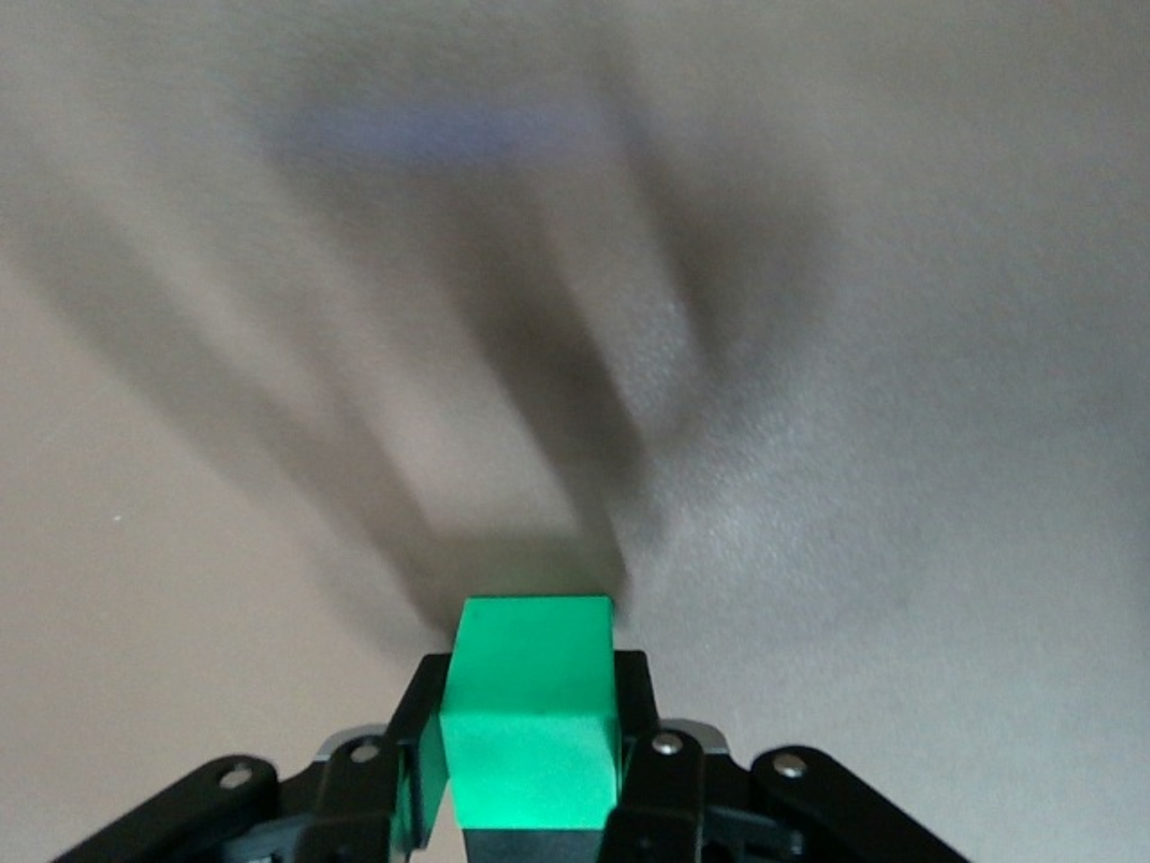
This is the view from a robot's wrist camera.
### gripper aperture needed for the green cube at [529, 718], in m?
0.034

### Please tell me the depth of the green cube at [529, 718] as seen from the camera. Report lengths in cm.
13.5

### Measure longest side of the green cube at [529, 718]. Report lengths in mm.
48

